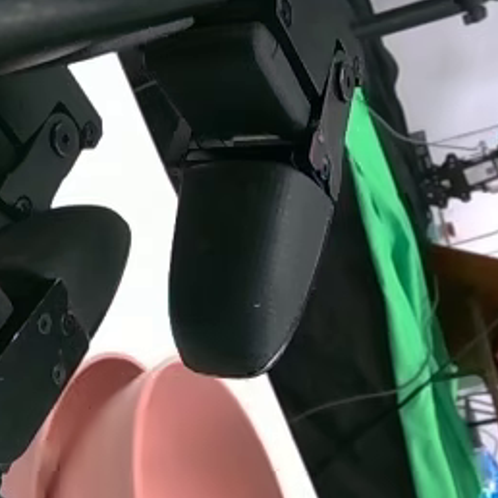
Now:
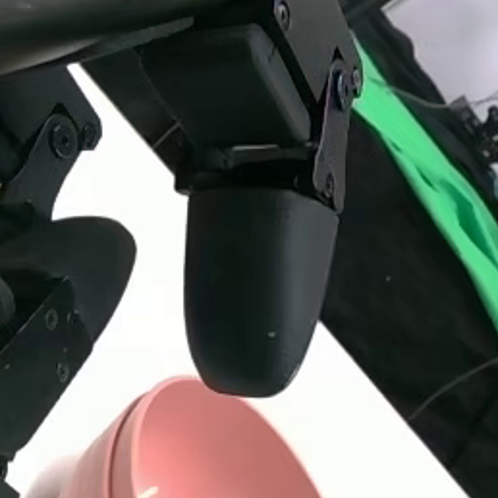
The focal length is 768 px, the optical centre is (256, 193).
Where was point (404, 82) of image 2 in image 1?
[380, 104]
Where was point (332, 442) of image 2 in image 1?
hidden
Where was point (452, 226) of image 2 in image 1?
[385, 258]
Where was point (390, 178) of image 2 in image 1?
[344, 196]
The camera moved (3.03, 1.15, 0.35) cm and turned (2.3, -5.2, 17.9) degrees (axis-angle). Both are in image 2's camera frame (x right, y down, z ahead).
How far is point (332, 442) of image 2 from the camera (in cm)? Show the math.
Match in image 1: hidden, so can't triangulate
Estimated depth ~ 51.7 cm
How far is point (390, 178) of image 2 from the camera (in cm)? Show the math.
Match in image 1: (344, 196)
Lens distortion: small
Without the rotation = (344, 196) rotated by (-2.3, 5.2, -17.9) degrees = (416, 188)
Shift in x = 416 - 390 = 26 px
Pixels from centre = 416 - 256 = 160 px
Depth = (focal length * move right - pixels from centre * move ahead) / shift = (768 * 3.03 - 160 * 0.35) / 26 = (2327.04 - 56) / 26 = 2271.04 / 26 = 87.3 cm
